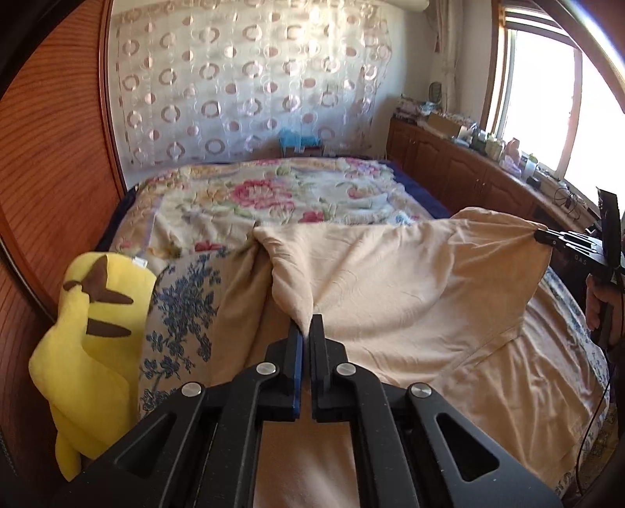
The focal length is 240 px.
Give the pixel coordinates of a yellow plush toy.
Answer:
(94, 324)

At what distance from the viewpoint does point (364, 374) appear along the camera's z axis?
78 millimetres

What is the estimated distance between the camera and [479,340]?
0.654 feet

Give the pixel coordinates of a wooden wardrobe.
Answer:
(51, 164)

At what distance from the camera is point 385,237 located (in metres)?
0.32

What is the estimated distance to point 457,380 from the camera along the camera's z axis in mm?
174

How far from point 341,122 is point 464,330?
6.545 ft

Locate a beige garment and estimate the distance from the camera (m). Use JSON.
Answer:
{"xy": [410, 274], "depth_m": 0.278}

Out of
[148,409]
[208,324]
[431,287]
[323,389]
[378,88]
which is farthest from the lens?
[378,88]

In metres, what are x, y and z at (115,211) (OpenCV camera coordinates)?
(-0.803, -0.216, 0.768)

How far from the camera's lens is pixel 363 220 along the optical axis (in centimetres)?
82.8

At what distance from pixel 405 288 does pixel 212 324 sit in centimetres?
20.8

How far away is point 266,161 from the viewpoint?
3.962 feet

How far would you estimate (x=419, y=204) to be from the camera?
102.1 cm

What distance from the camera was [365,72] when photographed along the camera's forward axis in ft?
4.85

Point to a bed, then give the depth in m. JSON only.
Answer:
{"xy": [274, 192], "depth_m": 0.982}

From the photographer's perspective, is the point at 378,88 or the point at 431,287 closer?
the point at 431,287

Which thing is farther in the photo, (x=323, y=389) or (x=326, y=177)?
(x=326, y=177)

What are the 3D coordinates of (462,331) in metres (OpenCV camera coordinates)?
(0.168, 0.074, 0.213)

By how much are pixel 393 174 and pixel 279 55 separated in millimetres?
1227

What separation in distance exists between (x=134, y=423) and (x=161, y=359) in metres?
0.17
